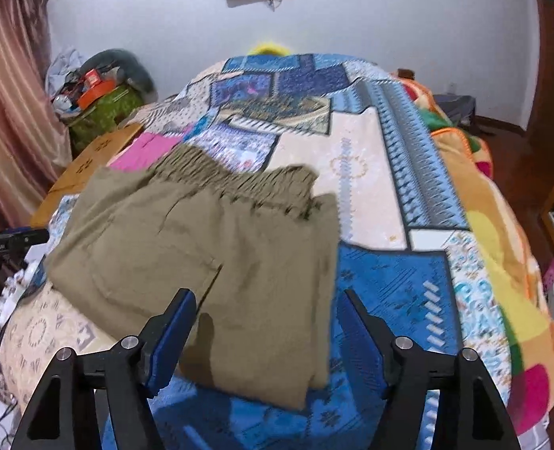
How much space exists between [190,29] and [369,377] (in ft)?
5.836

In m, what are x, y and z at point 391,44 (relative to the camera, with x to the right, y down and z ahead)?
(0.727, -1.128, 1.093)

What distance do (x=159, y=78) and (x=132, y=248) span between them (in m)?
1.795

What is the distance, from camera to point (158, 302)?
132mm

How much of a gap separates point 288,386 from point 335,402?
0.040 meters

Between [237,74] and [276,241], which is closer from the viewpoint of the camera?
[276,241]

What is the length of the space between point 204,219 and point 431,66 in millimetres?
1791

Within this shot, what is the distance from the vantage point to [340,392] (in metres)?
0.121

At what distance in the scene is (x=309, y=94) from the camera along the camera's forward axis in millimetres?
531

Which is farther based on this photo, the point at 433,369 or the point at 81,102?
the point at 81,102

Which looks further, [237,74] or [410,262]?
[237,74]

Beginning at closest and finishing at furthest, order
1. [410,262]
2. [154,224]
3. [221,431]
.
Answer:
[221,431] → [154,224] → [410,262]

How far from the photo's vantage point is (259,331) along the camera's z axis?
125 mm

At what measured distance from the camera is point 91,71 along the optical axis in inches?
39.55

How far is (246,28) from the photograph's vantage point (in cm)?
113.6

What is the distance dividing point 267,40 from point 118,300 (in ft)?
5.233

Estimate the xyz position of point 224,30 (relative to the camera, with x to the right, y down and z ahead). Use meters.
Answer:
(-0.306, -1.215, 1.147)

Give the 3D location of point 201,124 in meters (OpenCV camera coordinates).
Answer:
(-0.153, -0.209, 0.458)

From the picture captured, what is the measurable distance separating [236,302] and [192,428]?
0.082 meters

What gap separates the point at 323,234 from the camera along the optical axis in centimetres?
19.5

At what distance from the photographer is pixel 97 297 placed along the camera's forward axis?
134 mm

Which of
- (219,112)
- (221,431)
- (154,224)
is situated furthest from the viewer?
(219,112)

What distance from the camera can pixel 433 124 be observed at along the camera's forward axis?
1.103 feet
